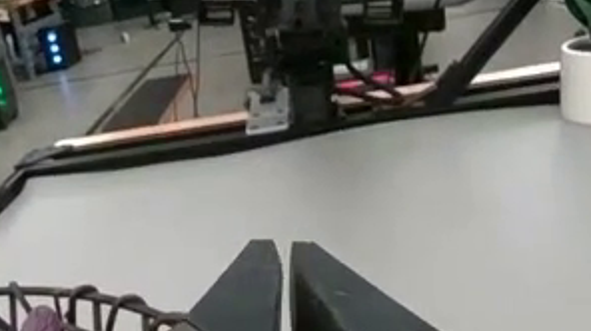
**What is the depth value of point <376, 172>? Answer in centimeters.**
The camera is 63.4 centimeters from point <376, 172>.

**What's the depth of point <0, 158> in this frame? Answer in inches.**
Close to 147.8 inches.

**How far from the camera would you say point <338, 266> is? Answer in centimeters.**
Close to 9.6 centimeters.

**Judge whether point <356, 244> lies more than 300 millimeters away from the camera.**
Yep

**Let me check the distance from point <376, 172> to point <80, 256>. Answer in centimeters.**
~28.6 centimeters

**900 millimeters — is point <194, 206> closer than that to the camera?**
Yep

